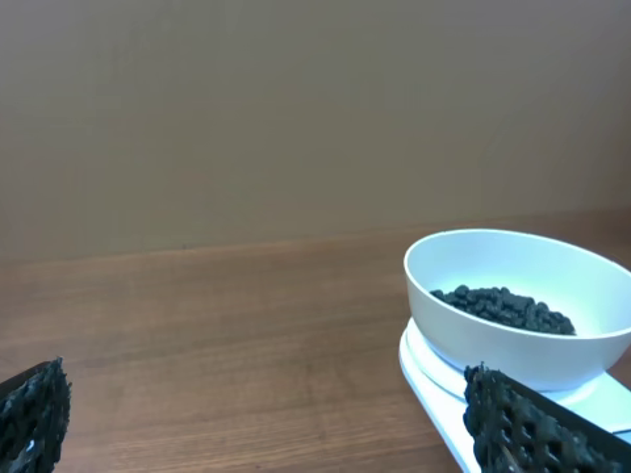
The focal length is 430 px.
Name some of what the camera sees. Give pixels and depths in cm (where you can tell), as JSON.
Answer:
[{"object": "bowl", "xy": [529, 327]}, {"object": "scale", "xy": [433, 381], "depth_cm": 34.1}]

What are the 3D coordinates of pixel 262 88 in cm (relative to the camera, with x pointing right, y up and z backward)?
(-7.1, 19.3, -55.5)

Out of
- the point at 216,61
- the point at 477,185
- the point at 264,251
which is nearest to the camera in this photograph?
the point at 216,61

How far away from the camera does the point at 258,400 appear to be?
353mm

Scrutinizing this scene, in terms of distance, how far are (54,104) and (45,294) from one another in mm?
238

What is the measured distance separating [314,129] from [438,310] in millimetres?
359

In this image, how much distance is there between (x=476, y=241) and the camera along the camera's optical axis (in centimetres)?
41.7

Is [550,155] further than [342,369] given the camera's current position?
Yes

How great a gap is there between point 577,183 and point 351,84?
420 millimetres

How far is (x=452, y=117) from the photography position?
63.1 cm

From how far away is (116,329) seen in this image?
436mm

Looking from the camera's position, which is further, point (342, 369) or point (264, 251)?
point (264, 251)

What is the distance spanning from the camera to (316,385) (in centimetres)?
37.0

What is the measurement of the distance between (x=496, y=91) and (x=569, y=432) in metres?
0.645

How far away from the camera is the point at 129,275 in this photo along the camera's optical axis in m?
0.545

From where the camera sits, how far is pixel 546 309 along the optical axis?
0.390 m

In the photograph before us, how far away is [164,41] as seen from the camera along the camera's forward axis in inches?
19.87

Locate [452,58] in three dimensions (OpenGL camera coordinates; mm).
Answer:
(185, 242, -596)
